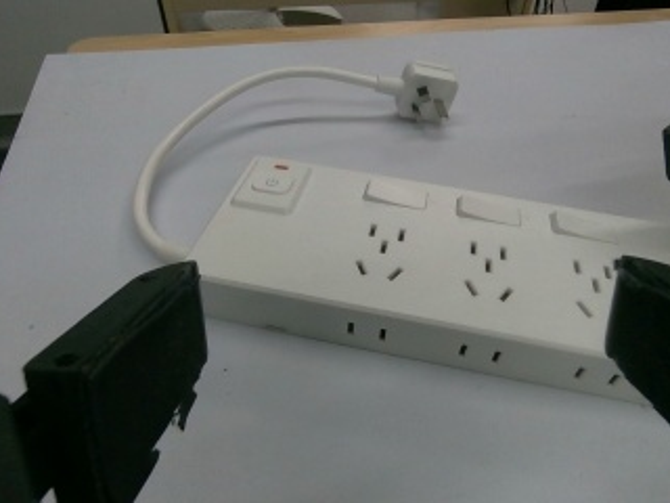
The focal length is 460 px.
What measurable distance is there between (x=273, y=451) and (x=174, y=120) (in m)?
0.232

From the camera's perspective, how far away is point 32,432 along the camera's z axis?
0.056 metres

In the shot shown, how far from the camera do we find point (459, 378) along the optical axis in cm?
17.7

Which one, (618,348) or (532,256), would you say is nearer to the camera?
(618,348)

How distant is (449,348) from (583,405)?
5.6cm

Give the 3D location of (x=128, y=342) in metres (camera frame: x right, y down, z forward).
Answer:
(-0.028, 0.013, 0.064)

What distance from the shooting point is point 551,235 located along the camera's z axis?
201 millimetres

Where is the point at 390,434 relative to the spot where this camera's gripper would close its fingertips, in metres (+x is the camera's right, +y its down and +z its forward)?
(0.004, 0.058, 0.048)

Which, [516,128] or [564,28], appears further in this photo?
[564,28]

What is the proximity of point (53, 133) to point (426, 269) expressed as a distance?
0.824 feet

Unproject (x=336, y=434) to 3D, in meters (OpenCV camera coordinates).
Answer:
(0.001, 0.065, 0.161)

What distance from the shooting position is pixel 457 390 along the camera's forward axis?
0.173 meters

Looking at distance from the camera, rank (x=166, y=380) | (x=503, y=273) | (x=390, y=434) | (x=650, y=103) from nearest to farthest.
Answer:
(x=166, y=380)
(x=390, y=434)
(x=503, y=273)
(x=650, y=103)

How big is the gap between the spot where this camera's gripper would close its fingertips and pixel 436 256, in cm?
8.2

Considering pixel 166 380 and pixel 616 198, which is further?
pixel 616 198

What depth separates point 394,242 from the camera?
0.195m

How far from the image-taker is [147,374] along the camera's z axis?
0.068 meters

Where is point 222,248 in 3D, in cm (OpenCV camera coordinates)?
(-4.6, -0.1, 19.0)

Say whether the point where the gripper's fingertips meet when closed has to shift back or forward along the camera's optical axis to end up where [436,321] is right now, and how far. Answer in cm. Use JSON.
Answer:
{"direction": "forward", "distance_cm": 5.4}

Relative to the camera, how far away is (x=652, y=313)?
7.6 cm

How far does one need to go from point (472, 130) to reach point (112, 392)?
29.6cm

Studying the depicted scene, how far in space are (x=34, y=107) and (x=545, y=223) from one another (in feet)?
1.070

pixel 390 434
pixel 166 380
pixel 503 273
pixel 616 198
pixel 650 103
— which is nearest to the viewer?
pixel 166 380

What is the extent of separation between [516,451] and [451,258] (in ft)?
0.251

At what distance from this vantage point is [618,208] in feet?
0.830

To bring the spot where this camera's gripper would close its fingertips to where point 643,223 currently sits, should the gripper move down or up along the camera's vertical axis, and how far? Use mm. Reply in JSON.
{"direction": "up", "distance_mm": 21}

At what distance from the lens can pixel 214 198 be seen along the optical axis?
25.1 cm
